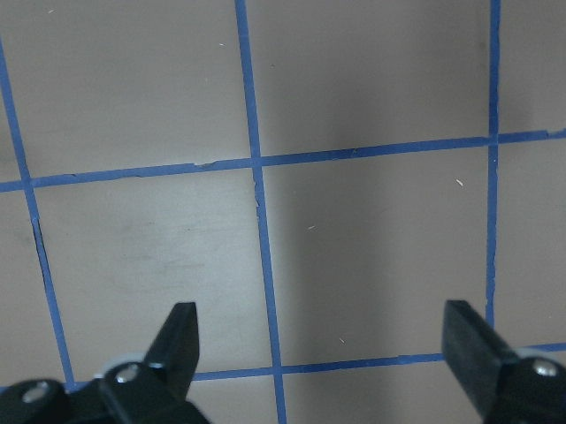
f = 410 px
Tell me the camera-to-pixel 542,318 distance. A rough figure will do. around 18 inches
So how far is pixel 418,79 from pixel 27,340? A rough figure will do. around 20 inches
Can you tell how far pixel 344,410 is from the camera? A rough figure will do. around 19 inches
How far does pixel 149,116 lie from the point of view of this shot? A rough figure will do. around 16 inches
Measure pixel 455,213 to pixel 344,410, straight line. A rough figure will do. around 10 inches
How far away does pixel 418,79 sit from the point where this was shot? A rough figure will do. around 16 inches
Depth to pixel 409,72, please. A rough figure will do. around 16 inches
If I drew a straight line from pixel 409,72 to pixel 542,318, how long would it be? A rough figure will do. around 12 inches
